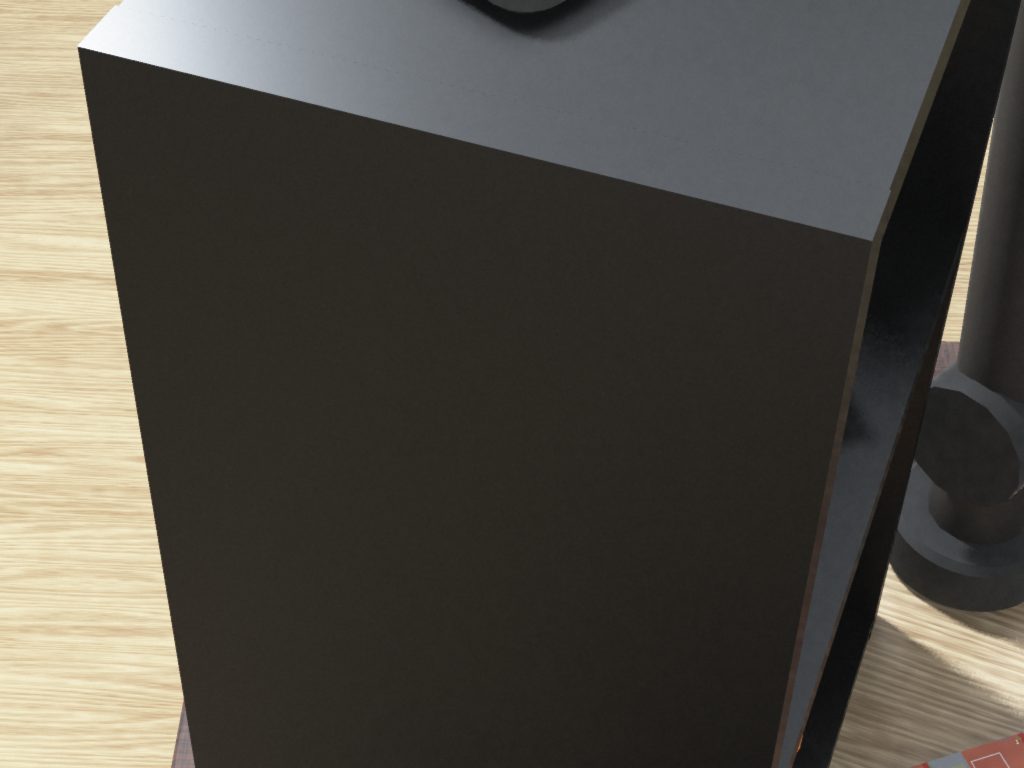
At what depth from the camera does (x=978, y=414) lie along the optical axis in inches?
36.93

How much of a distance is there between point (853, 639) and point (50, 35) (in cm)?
215.5

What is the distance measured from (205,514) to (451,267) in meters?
0.14

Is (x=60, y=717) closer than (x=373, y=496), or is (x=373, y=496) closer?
(x=373, y=496)

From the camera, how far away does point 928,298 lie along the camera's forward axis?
0.78 m

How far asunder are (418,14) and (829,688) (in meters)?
0.58

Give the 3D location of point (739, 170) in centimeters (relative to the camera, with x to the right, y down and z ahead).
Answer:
(4.9, -4.6, 42.2)

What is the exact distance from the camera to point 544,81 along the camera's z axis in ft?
1.46

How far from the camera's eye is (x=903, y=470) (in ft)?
3.02

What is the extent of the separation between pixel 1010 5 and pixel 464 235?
1.218ft

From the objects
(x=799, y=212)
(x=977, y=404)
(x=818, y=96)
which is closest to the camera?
(x=799, y=212)

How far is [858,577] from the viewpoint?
3.217ft

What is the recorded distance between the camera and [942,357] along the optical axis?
116.2 cm

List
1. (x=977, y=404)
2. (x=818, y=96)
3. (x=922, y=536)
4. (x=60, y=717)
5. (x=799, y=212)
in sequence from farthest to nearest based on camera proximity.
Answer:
(x=60, y=717) → (x=922, y=536) → (x=977, y=404) → (x=818, y=96) → (x=799, y=212)

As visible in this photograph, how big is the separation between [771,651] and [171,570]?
0.596ft

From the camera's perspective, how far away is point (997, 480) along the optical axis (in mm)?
952

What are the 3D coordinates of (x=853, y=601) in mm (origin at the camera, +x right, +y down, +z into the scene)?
(172, 109, 994)

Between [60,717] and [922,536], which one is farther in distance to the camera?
[60,717]

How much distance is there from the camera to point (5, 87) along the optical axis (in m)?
2.78

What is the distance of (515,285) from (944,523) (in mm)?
611

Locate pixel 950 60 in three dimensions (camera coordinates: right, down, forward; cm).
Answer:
(17.0, -12.5, 76.6)

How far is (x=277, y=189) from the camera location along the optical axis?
45.8 centimetres
